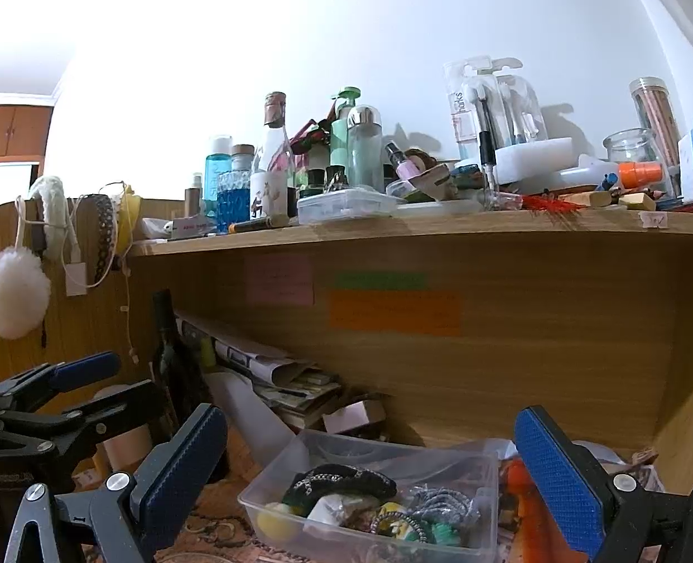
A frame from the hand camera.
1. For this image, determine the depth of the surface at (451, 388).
46.1 centimeters.
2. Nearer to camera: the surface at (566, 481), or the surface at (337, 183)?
The surface at (566, 481).
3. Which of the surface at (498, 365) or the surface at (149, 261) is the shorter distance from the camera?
The surface at (498, 365).
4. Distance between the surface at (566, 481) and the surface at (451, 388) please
42.0 centimeters.
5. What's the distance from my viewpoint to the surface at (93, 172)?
87.7 centimeters.
